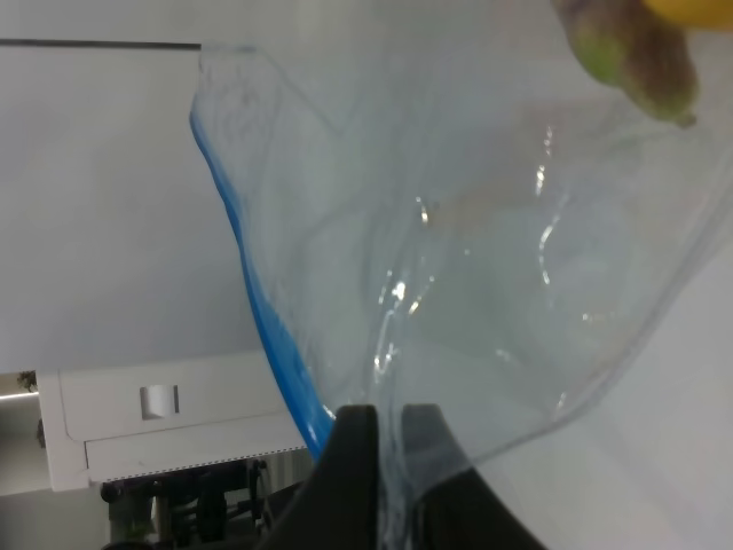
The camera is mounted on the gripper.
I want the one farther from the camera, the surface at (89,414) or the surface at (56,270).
My answer is the surface at (89,414).
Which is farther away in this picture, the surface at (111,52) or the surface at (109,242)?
It's the surface at (109,242).
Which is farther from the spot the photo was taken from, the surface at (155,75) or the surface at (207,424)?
That would be the surface at (207,424).
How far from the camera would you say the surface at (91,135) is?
Approximately 0.69 m.
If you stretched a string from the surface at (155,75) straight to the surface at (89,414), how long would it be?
About 0.96 m apart.
